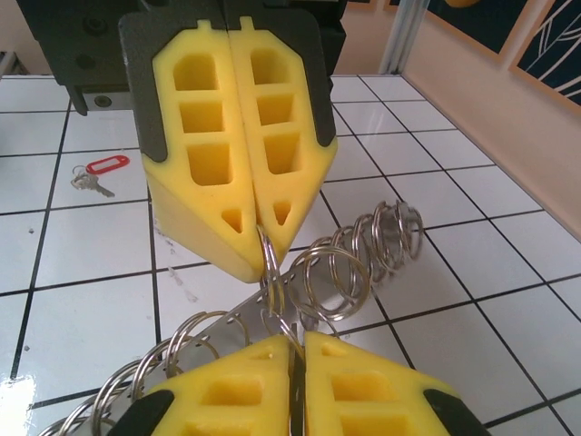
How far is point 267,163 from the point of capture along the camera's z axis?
0.10 meters

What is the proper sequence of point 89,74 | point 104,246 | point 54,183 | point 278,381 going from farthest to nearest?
point 54,183, point 104,246, point 89,74, point 278,381

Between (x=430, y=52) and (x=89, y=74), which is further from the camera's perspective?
(x=430, y=52)

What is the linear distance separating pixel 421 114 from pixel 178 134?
62.6 centimetres

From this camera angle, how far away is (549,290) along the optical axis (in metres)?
0.39

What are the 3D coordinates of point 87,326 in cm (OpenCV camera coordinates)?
(-16.5, 8.5, 29.0)

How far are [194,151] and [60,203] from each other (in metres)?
0.36

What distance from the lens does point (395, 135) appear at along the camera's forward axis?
0.57 metres

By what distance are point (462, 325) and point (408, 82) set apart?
548mm

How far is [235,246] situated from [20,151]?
469 mm

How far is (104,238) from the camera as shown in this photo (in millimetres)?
354

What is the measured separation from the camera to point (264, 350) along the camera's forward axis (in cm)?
8.1

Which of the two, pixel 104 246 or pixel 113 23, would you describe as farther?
pixel 104 246

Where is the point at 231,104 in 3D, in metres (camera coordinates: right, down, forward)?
(-0.015, -0.030, 0.091)

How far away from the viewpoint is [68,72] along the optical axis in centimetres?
11.4

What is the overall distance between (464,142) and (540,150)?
0.351 ft

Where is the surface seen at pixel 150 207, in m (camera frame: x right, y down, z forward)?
(-0.153, -0.016, 0.390)

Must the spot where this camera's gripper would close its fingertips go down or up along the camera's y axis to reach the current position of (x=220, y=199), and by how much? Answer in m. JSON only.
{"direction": "up", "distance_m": 0.040}

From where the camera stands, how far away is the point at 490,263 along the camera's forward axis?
400 mm

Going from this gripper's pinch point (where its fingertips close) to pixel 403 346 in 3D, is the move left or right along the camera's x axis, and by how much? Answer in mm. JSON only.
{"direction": "right", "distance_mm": 98}

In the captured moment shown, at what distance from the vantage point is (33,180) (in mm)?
395

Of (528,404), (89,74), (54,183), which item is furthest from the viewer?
(54,183)

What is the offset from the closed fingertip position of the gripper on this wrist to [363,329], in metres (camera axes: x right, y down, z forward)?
(0.064, 0.062, 0.230)

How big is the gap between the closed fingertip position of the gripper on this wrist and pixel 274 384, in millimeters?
28

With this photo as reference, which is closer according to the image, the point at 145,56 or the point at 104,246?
the point at 145,56

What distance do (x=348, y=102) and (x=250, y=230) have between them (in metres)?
0.59

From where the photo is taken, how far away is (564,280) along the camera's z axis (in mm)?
398
